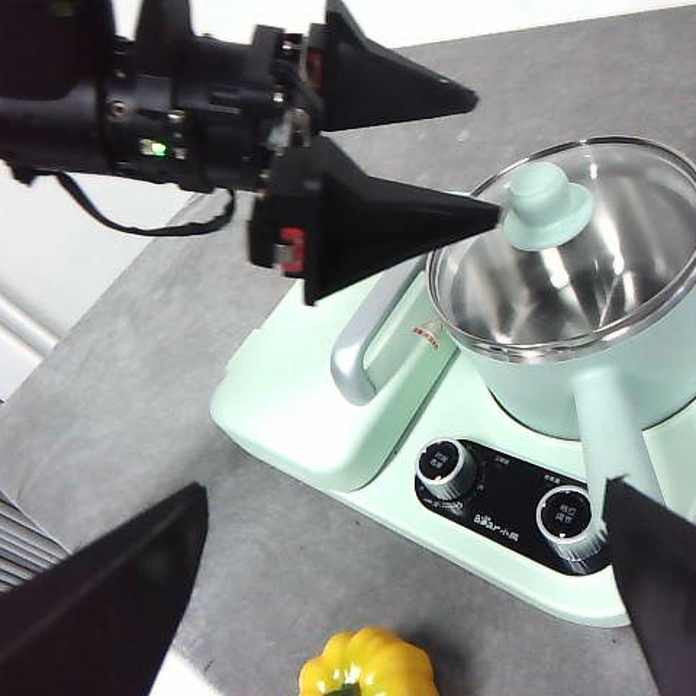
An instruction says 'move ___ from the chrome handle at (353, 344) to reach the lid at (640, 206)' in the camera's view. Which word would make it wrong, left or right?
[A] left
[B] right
[A] left
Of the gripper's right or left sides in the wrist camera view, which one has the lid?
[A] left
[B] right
[B] right
